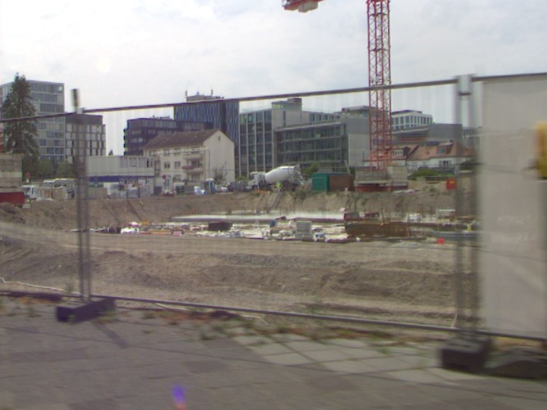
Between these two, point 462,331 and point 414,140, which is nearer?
point 414,140

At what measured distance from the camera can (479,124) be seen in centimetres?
502

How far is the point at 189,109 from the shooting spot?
579 cm

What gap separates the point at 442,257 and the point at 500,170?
82.9ft

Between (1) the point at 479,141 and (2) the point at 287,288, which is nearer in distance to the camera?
(1) the point at 479,141

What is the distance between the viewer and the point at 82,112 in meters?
6.27

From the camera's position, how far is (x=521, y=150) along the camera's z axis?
198 inches

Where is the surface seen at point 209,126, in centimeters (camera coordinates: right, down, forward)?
(-57, -67, 581)

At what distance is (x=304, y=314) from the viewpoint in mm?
24345

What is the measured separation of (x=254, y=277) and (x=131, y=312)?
23.2 ft

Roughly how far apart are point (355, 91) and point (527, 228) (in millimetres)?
1530

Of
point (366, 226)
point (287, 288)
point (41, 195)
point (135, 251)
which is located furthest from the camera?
point (41, 195)

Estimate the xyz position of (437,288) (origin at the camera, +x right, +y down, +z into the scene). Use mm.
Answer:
(5809, 2944, 26072)

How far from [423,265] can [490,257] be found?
22.9 m

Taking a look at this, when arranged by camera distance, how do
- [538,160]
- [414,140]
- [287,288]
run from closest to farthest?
1. [538,160]
2. [414,140]
3. [287,288]

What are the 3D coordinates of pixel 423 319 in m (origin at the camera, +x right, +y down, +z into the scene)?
(4.84, 3.69, 23.76)

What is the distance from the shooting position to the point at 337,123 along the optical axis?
5374 millimetres

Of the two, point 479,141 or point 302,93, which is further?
point 302,93

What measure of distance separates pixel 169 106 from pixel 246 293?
2129cm

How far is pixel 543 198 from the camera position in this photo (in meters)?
5.03

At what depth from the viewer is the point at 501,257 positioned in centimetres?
513

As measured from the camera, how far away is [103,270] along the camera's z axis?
98.5 feet

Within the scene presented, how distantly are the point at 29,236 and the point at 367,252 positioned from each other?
19553 mm
